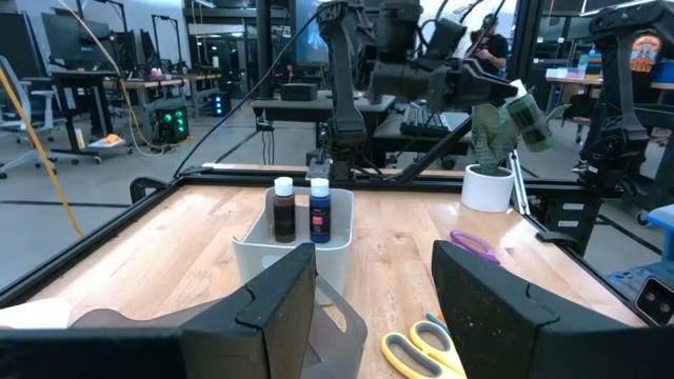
(1) how far away is pixel (124, 201) from the camera in this shot
Give it in centimetres.
Solution: ~270 centimetres
(2) how far away is pixel (92, 134) from the camera in this shot
Give it in centimetres.
Solution: ~383 centimetres
(3) how far away is pixel (156, 24) from the camera in this shot
Give it in centimetres.
Solution: ~431 centimetres
(4) how far away is pixel (32, 62) from the camera in this shot
Give it in centimetres.
Solution: ~338 centimetres
(5) how far away is pixel (76, 18) from the camera in this shot
Give it in centimetres.
Solution: ~337 centimetres
(6) how far away is pixel (224, 91) from the camera in this shot
Give it in centimetres.
Solution: ~492 centimetres
(7) Depth estimate for pixel (224, 20), please. Give it in centimetres.
Solution: ~465 centimetres
